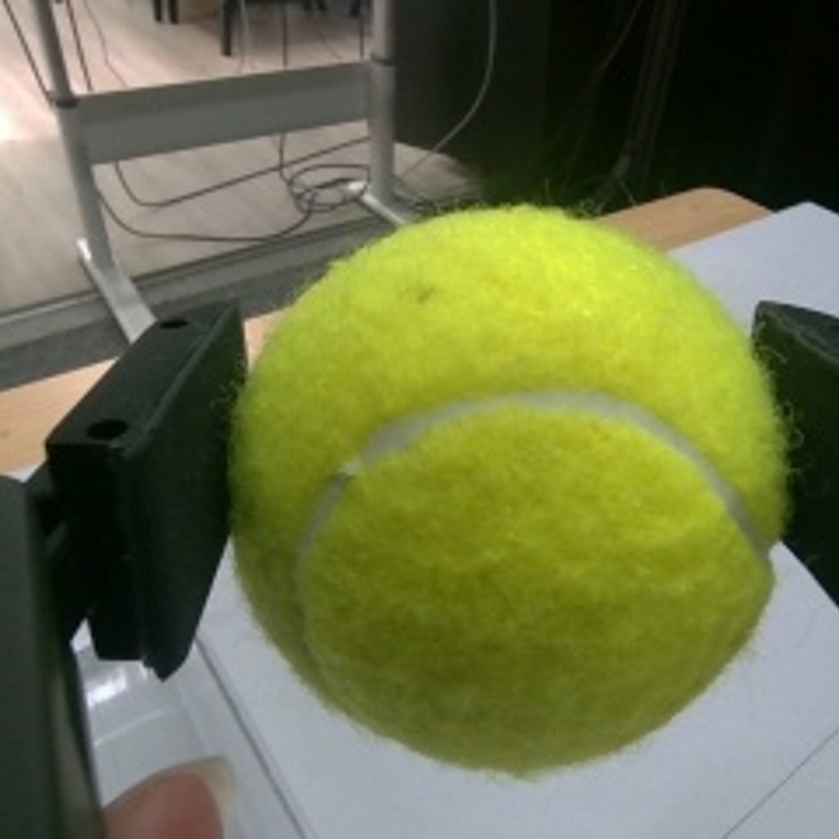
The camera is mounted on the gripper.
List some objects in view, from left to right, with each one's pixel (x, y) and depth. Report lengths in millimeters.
white metal stand: [96, 131], 1586 mm
black cable: [305, 197], 2216 mm

